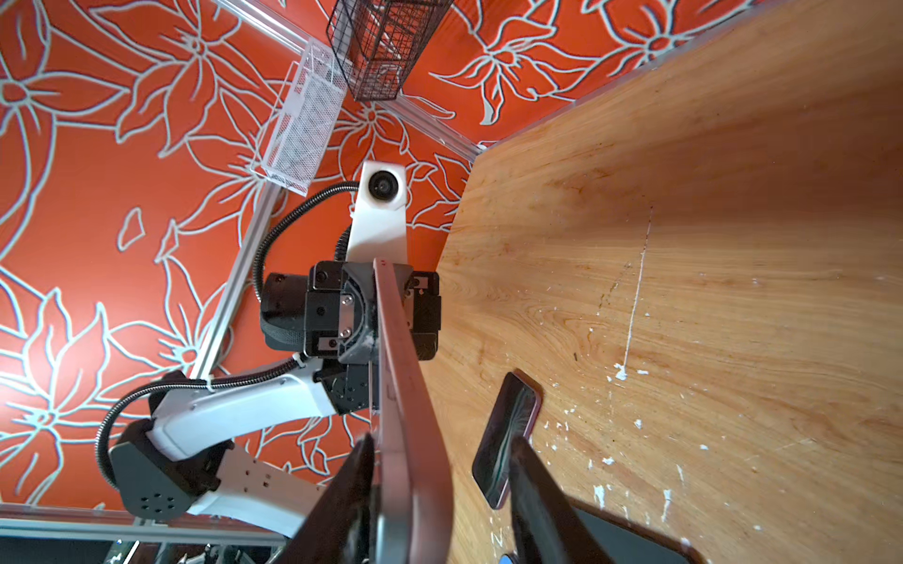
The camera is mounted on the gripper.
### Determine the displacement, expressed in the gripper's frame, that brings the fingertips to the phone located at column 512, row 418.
9.6 cm to the right / 25.2 cm down / 22.3 cm forward

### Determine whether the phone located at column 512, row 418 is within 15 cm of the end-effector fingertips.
No

